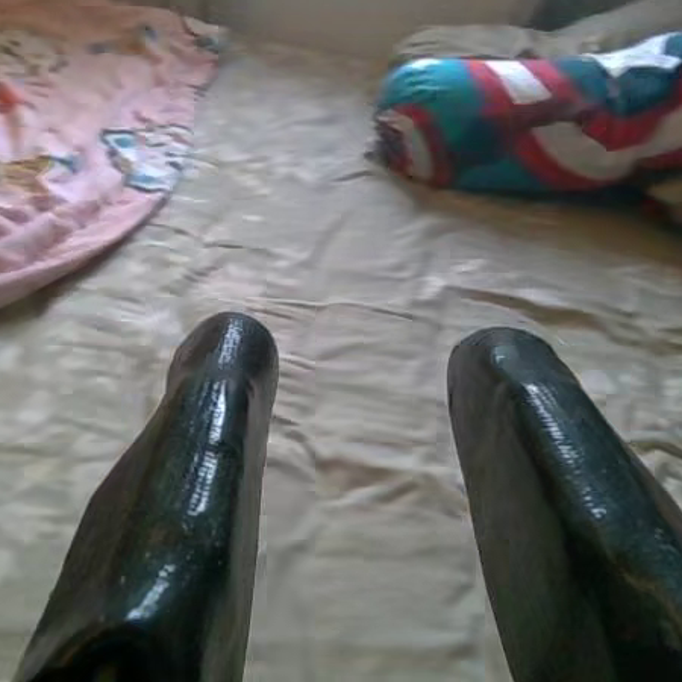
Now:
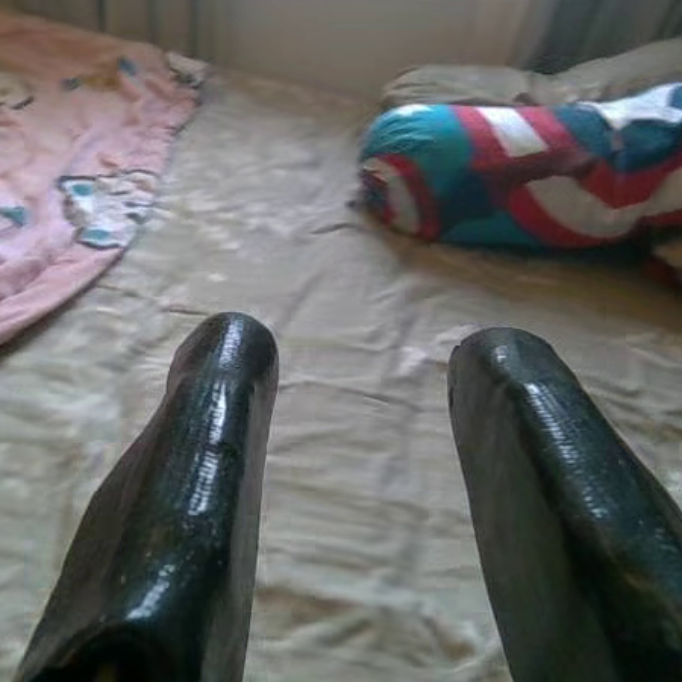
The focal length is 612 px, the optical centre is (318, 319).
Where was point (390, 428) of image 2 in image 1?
[418, 341]
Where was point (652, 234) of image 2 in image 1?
[648, 174]
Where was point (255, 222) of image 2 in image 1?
[282, 171]
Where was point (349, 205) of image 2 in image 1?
[366, 155]
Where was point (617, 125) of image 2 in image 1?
[615, 73]
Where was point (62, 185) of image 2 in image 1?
[105, 138]
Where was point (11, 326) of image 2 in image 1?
[82, 255]
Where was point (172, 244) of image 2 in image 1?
[209, 190]
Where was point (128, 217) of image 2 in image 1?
[169, 165]
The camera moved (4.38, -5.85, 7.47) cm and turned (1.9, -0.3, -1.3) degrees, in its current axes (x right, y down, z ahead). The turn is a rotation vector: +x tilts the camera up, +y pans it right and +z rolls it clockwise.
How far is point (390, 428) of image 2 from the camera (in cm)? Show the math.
In image 1: (418, 341)
Lens distortion: small
Without the rotation = (418, 341) rotated by (-1.9, 0.3, 1.3) degrees = (421, 364)
Disparity in y = 364 − 428 = -64 px
Pixels from centre = 364 − 319 = 45 px
Depth = (focal length × move down − pixels from centre × move ahead) ÷ disparity = (612 × (-5.85) − 45 × 7.47) ÷ (-64) = (-3580.2 − 336.15) ÷ (-64) = -3916.35 ÷ (-64) = 61.2 cm
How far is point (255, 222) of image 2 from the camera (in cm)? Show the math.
In image 1: (282, 171)
Lens distortion: small
Without the rotation = (282, 171) rotated by (-1.9, 0.3, 1.3) degrees = (289, 192)
Disparity in x = 289 − 255 = 34 px
Pixels from centre = 289 − 318 = -29 px
Depth = (focal length × move right − pixels from centre × move ahead) ÷ disparity = (612 × 4.38 − (-29) × 7.47) ÷ 34 = (2680.56 − (-216.63)) ÷ 34 = 2897.19 ÷ 34 = 85.2 cm
